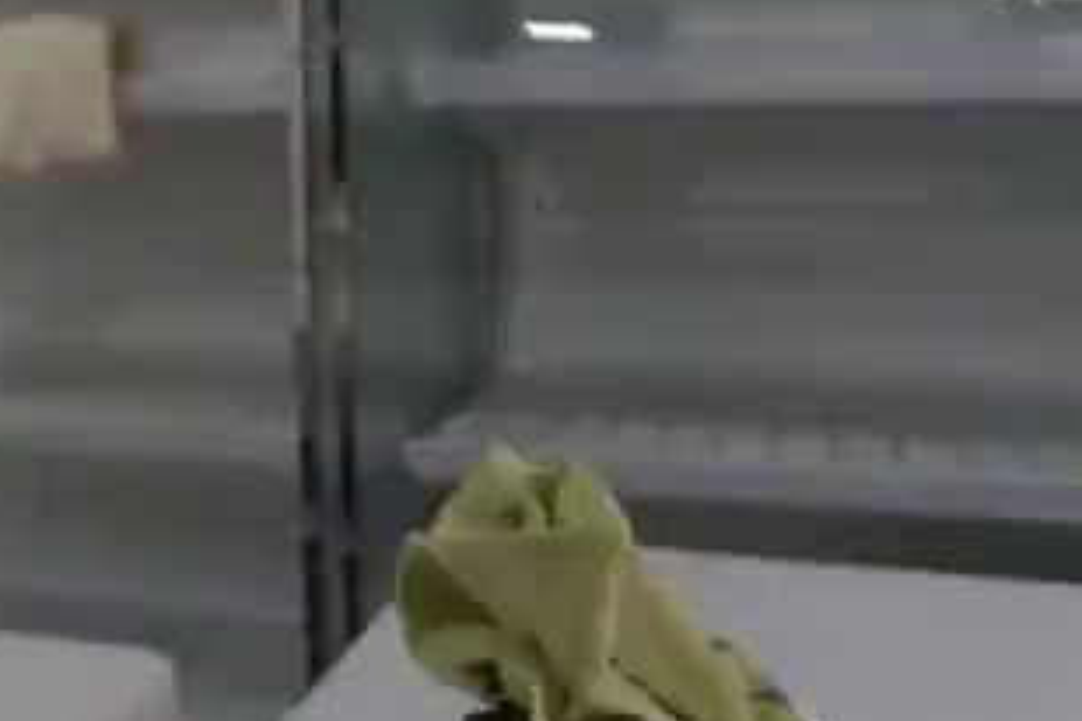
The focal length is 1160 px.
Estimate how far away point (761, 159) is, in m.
1.346
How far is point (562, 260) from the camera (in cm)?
143.3
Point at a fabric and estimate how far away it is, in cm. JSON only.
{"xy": [33, 64], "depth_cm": 116.7}
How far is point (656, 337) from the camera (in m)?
1.424
